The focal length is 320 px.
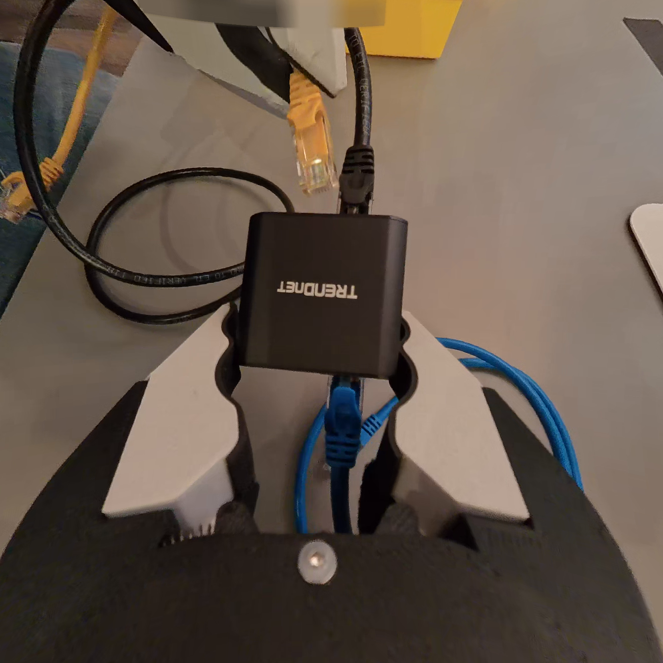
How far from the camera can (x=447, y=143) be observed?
0.31 m

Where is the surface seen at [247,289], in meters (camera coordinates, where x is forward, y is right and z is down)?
(0.102, -0.027, -0.014)

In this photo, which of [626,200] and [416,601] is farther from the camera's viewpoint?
[626,200]

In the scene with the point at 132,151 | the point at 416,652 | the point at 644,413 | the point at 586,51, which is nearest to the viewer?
the point at 416,652

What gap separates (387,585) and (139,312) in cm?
21.7

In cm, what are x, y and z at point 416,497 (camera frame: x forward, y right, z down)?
(6.9, 1.8, 3.5)

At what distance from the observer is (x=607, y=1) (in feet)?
1.51

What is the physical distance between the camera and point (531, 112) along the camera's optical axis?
0.34 meters

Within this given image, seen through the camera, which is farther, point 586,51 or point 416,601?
point 586,51

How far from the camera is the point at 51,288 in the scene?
20.9cm

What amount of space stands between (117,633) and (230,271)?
0.16 metres

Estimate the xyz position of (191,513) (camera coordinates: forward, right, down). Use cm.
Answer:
(6.1, -2.8, 3.6)

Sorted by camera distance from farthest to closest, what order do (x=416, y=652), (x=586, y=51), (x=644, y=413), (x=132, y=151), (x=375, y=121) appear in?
(x=586, y=51)
(x=375, y=121)
(x=132, y=151)
(x=644, y=413)
(x=416, y=652)

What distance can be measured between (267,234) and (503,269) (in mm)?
207

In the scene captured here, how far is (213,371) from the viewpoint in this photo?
9.2 cm

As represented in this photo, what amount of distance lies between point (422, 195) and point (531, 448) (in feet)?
0.81

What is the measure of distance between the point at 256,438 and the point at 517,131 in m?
0.36

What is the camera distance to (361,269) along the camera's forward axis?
3.89 inches

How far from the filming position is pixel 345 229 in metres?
0.10

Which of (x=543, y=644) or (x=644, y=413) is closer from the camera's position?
(x=543, y=644)

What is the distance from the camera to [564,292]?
24.3cm

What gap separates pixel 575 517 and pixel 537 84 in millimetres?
454

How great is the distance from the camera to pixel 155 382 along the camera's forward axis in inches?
3.40
